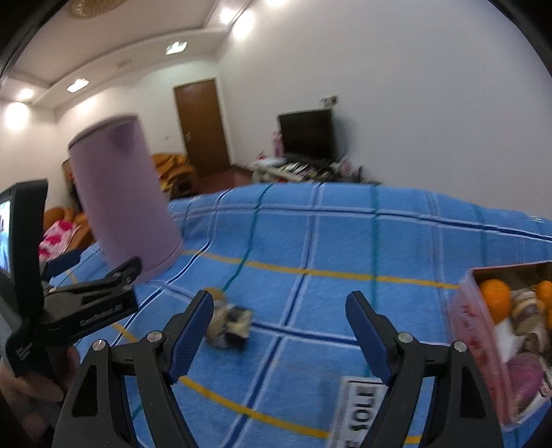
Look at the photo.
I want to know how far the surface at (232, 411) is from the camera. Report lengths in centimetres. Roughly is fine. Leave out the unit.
11
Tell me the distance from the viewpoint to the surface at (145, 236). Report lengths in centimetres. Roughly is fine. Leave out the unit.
25
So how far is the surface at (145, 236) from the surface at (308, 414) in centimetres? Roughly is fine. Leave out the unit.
28
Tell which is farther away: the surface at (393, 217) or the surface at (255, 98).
surface at (255, 98)
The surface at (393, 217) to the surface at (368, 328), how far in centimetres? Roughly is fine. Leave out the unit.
19
